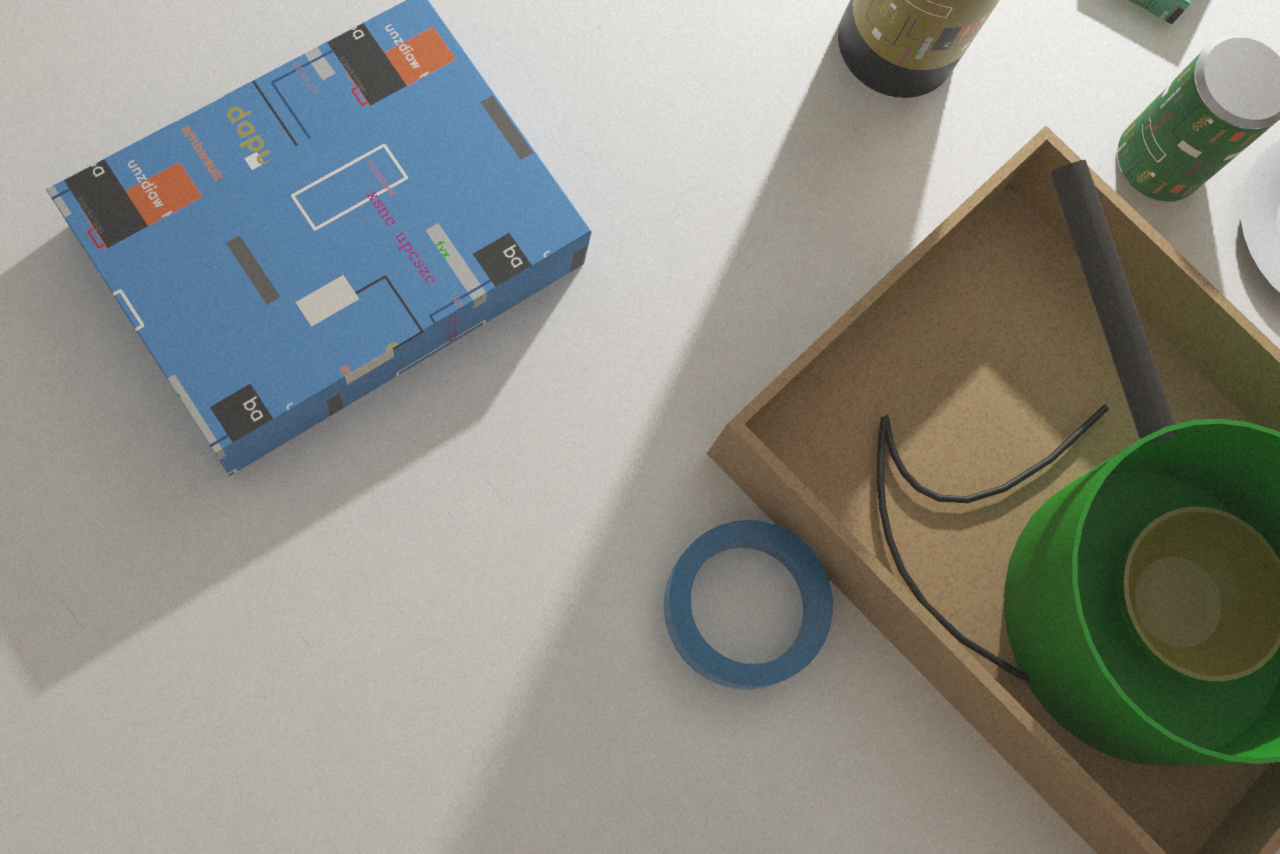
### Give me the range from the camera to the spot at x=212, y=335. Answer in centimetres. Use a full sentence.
The distance from the camera to the spot at x=212, y=335 is 86.8 centimetres.

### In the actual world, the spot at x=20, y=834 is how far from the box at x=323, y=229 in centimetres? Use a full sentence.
The box at x=323, y=229 lies at a distance from the spot at x=20, y=834 of about 39.3 centimetres.

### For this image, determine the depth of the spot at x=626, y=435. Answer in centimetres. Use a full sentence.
The spot at x=626, y=435 lies at roughly 94.3 centimetres from the camera.

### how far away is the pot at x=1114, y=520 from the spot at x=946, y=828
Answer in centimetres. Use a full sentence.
A straight line from the spot at x=946, y=828 to the pot at x=1114, y=520 would be 23.1 centimetres long.

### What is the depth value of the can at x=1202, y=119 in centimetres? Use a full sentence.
The camera sees the can at x=1202, y=119 at a depth of 93.6 centimetres.

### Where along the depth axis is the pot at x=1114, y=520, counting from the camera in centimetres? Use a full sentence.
Along the camera's viewing axis, the pot at x=1114, y=520 is 96.3 centimetres out.

